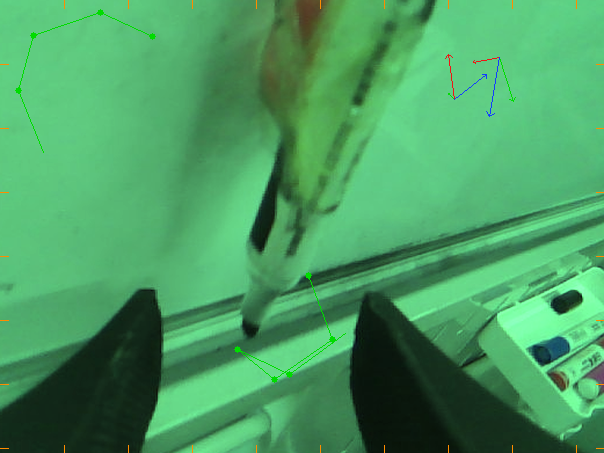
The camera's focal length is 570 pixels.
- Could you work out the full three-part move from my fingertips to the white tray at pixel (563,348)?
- right: 24.2 cm, then down: 22.1 cm, then forward: 27.6 cm
